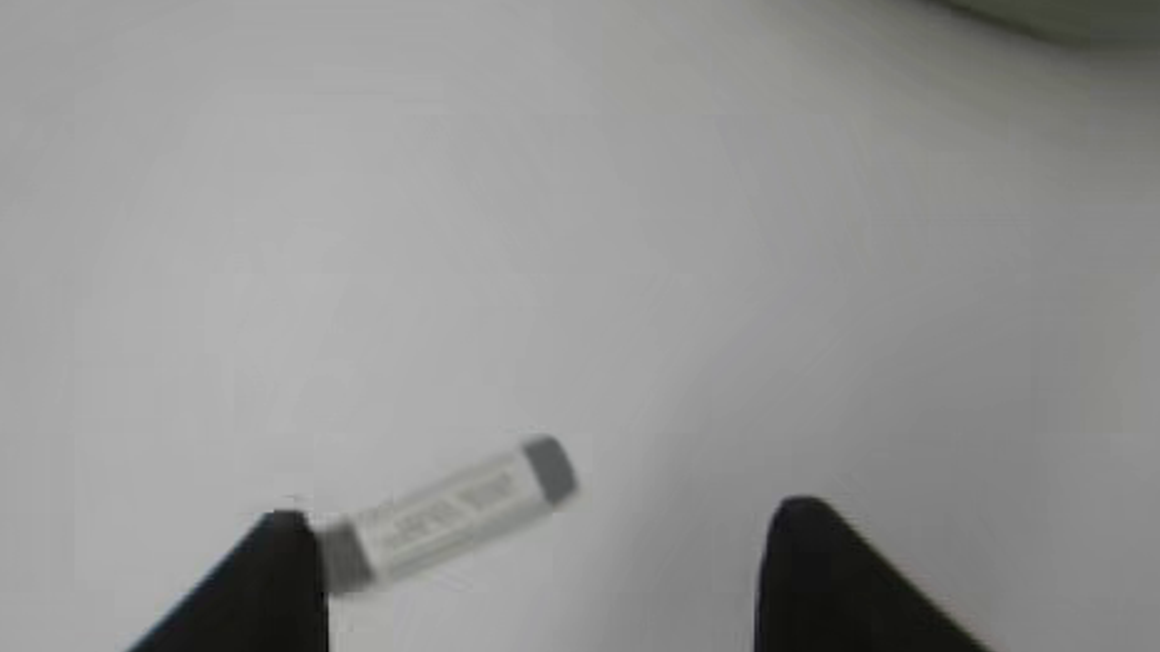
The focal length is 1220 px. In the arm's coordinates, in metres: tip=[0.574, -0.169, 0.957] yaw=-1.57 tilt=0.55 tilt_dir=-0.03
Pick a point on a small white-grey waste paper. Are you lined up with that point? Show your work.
Small white-grey waste paper: pixel (394, 541)
Where the gripper would land: (519, 541)
Gap right in the picture ≈ -0.029 m
Gap up in the picture ≈ 0.001 m
Picture right, in the arm's axes = (cos(yaw), sin(yaw)) = (cos(-1.57), sin(-1.57)) = (0.001, -1.000)
Picture up, in the arm's axes = (-sin(yaw), cos(yaw)) = (1.000, 0.001)
Move = gap right · picture right + gap up · picture up = -0.029 · (0.001, -1.000) + 0.001 · (1.000, 0.001) = (0.001, 0.029) m
New position = tip + move = (0.574, -0.169) + (0.001, 0.029) = (0.575, -0.140) m
Length of the move = √(0.001² + 0.029²) = 0.029 m
Lined up (within 0.02 m)? 0.029 ≥ 0.02, so no
